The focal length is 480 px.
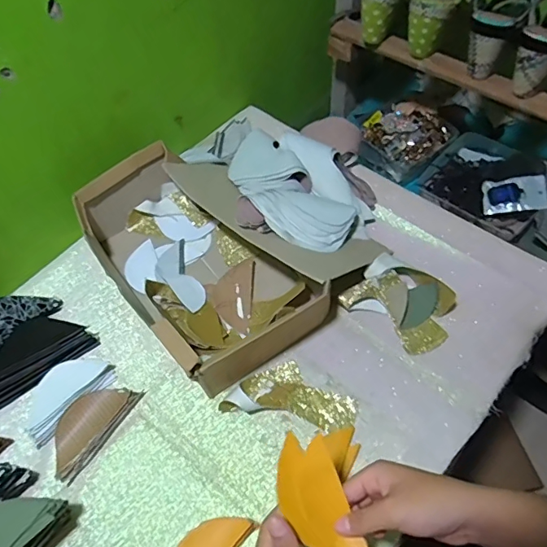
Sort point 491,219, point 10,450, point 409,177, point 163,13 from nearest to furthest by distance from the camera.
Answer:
1. point 10,450
2. point 163,13
3. point 491,219
4. point 409,177

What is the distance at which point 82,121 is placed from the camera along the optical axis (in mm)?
649

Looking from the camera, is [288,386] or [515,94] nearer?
[288,386]

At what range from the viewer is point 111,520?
1.741 feet

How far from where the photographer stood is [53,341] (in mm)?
616

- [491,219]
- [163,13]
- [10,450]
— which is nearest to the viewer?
[10,450]

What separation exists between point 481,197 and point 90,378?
27.22 inches

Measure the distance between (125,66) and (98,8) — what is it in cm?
8.5

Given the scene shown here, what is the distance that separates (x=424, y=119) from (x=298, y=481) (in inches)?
30.23

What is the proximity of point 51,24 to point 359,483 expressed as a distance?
0.57m

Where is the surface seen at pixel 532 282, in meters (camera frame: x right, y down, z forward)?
(0.354, 0.012, 0.652)

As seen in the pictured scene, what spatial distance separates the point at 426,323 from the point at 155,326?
34.8 centimetres

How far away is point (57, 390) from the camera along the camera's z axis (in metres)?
0.60

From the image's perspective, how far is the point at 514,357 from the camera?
24.44 inches

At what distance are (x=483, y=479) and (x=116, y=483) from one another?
96.9 centimetres

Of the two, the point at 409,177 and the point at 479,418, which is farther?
the point at 409,177

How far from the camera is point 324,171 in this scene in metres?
0.71

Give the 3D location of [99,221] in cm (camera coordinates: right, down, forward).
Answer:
(-26.2, -7.8, 72.0)

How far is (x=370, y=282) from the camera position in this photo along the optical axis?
64.8 cm

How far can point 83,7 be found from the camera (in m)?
0.55

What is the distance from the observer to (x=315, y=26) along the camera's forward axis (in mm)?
884

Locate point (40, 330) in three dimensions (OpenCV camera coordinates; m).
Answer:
(-0.305, 0.075, 0.624)
